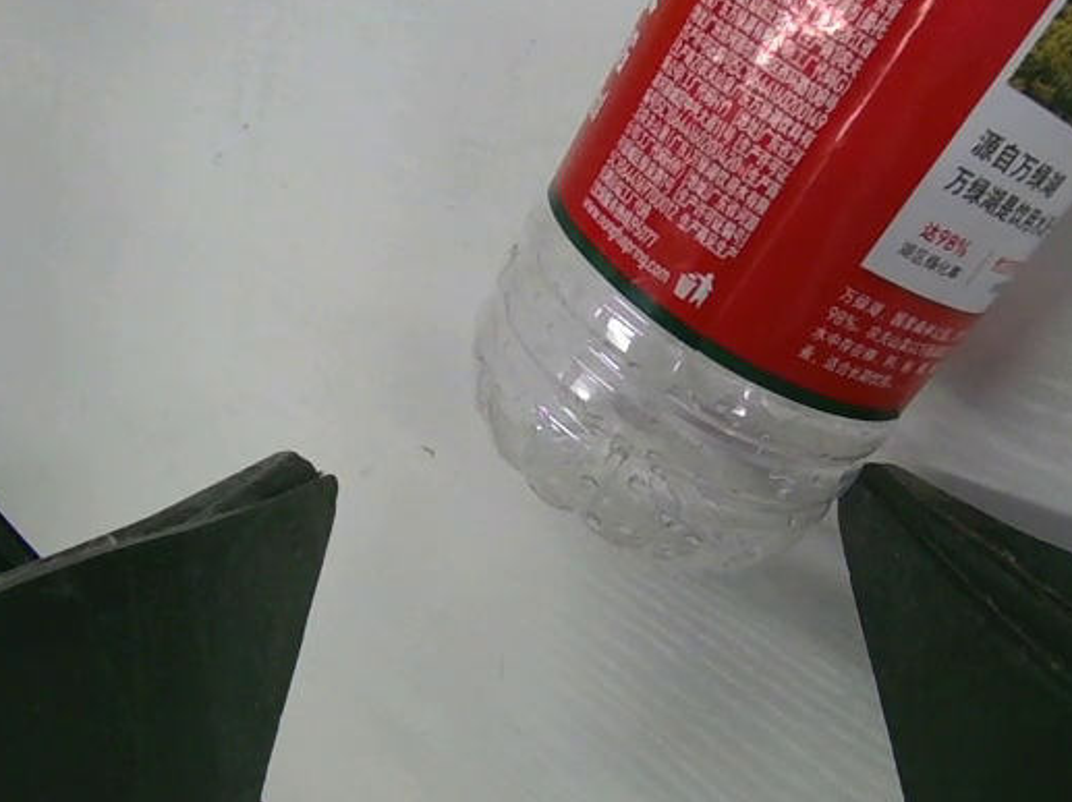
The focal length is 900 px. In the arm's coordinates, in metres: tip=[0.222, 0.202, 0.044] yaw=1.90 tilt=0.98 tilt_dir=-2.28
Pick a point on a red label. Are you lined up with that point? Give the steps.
Red label: at (851, 7)
Going straight down, the gripper lands at: (698, 447)
Gap right in the image ≈ 0.054 m
Gap up in the image ≈ 0.061 m
Image right, in the arm's axes = (cos(yaw), sin(yaw)) = (cos(1.90), sin(1.90)) = (-0.323, 0.946)
Image up, in the arm's axes = (-sin(yaw), cos(yaw)) = (-0.946, -0.323)
Move = gap right × image right + gap up × image up = 0.054 × (-0.323, 0.946) + 0.061 × (-0.946, -0.323) = (-0.075, 0.031) m
Goal = tip + move = (0.222, 0.202) + (-0.075, 0.031) = (0.147, 0.233) m
Distance to move = √((-0.075)² + 0.031²) = 0.081 m
Lined up (within 0.02 m)? 0.081 ≥ 0.02, so no
